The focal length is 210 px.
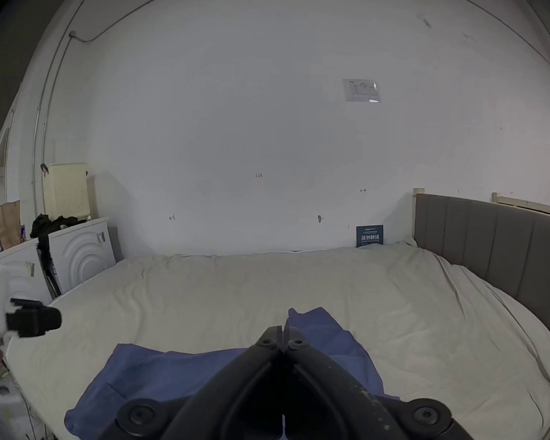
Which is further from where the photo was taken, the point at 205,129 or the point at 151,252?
the point at 151,252

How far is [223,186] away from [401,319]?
3.733ft

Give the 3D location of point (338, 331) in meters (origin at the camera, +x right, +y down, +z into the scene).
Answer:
(0.152, 0.266, 0.432)

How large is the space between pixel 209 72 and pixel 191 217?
3.254 feet

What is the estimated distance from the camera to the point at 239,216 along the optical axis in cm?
125.1

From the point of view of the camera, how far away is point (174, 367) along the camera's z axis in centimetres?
35.5

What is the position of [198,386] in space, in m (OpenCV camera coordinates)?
(-0.164, 0.332, 0.309)

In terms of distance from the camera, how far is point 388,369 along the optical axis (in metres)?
0.30

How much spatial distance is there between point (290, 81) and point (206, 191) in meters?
0.86

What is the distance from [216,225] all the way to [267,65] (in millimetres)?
1076

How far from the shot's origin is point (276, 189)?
120.1 centimetres

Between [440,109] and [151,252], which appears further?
[151,252]

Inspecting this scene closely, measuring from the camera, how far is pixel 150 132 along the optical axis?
4.069 feet

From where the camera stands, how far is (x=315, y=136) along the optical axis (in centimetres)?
112.7

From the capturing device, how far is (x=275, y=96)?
43.88 inches

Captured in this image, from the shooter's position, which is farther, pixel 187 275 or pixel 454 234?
pixel 187 275

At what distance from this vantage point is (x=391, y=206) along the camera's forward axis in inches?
44.30

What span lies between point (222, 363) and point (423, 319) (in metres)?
0.52

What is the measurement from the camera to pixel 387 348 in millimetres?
354

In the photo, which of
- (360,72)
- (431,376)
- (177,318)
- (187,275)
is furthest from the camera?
(360,72)

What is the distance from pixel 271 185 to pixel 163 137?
2.765 ft

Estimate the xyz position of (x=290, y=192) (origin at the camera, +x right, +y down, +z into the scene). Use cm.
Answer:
(8.7, -16.4, 119.4)

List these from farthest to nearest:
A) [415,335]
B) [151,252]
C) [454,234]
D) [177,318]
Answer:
[151,252]
[454,234]
[177,318]
[415,335]
